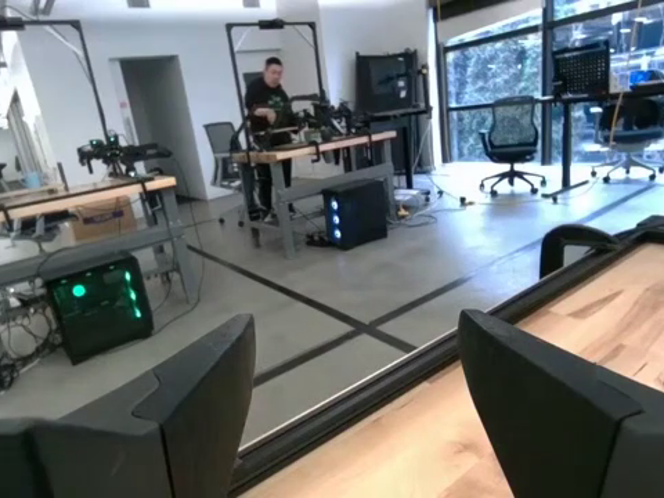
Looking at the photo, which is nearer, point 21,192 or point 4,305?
point 4,305

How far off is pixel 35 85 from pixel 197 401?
4894 millimetres

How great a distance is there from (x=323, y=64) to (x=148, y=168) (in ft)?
8.866

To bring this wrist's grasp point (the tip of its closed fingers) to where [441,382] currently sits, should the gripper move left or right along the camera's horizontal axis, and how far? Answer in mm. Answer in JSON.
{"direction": "right", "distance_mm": 97}

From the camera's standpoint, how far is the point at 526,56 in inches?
186.37

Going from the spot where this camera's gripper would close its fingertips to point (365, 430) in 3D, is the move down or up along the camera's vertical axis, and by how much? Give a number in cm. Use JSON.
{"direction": "down", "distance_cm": 13.0}

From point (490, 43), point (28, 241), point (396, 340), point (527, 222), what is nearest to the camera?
point (396, 340)

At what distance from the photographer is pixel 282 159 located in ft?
10.738

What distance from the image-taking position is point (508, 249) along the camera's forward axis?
3.147m

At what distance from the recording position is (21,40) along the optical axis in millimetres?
3808

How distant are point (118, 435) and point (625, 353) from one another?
1.633ft

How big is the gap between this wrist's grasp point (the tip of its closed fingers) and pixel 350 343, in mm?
2116

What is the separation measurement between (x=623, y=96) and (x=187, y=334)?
12.205 ft

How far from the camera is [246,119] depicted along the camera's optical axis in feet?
11.663

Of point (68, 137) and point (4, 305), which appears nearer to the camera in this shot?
point (4, 305)

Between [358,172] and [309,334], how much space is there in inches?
71.14

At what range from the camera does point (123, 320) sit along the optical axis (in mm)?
2459

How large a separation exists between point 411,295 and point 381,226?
45.52 inches

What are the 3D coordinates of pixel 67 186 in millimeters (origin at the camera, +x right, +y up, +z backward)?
(-1645, 391, -2704)

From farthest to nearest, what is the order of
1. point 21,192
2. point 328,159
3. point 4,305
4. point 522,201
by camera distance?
point 522,201, point 328,159, point 21,192, point 4,305

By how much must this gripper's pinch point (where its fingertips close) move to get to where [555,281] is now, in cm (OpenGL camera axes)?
(27.9, -2.1, -47.2)

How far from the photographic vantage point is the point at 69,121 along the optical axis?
4.077 meters

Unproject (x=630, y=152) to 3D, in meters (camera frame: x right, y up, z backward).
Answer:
(2.630, 0.849, -4.049)

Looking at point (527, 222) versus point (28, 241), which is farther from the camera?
point (527, 222)

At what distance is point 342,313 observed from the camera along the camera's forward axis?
2520 mm

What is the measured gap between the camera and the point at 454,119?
547.6 cm

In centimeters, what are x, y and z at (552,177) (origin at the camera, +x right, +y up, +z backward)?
(224.8, 72.7, -466.1)
